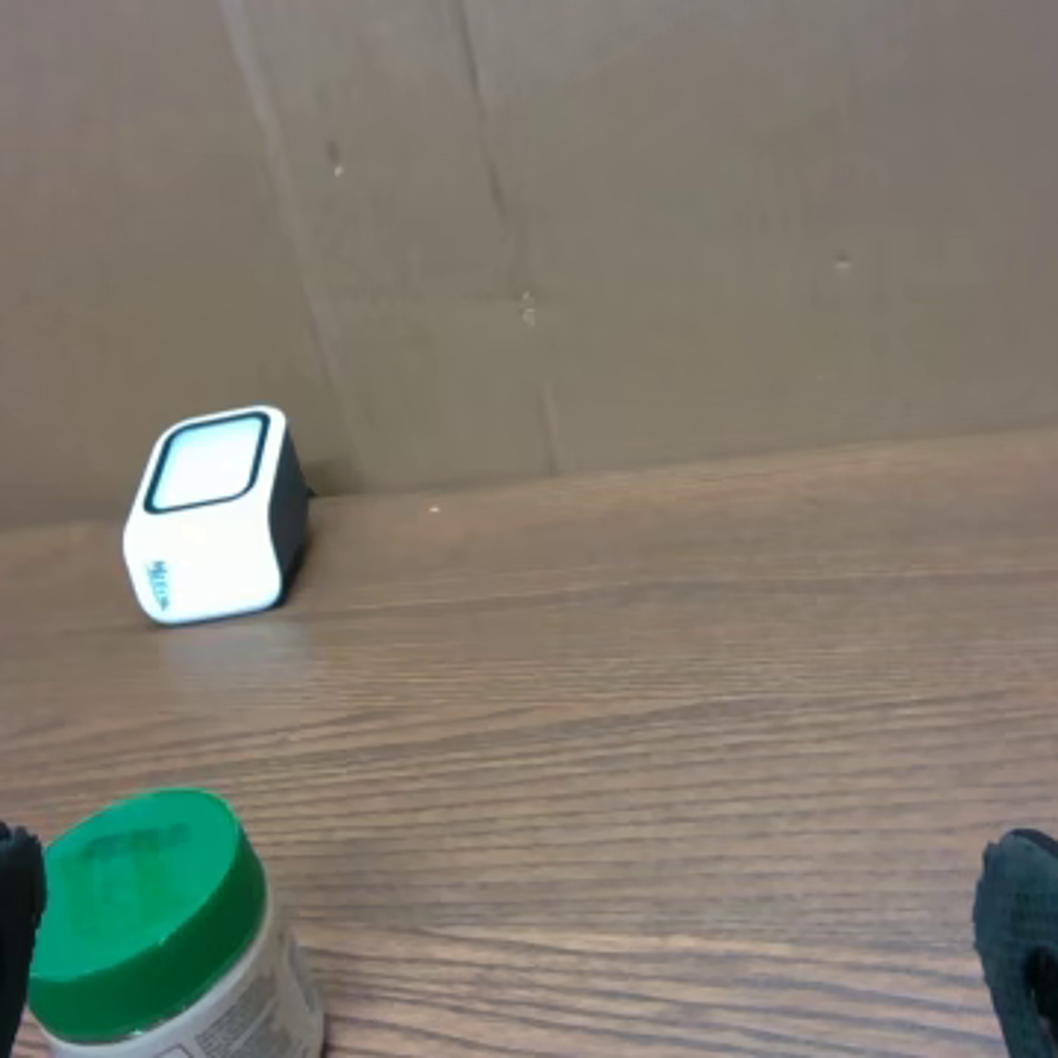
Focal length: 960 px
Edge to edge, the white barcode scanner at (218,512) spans 11.6 centimetres.
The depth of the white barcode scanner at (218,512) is 55.2 centimetres.
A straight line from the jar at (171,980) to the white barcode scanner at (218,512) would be 35.1 centimetres long.
